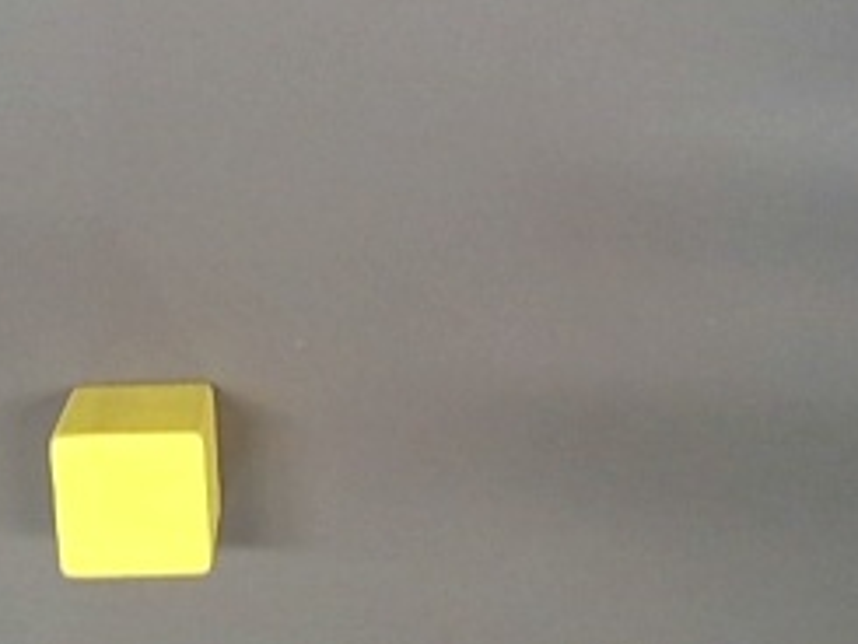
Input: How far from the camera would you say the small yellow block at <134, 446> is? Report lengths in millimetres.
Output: 431 millimetres
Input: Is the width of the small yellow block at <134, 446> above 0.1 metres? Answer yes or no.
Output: no
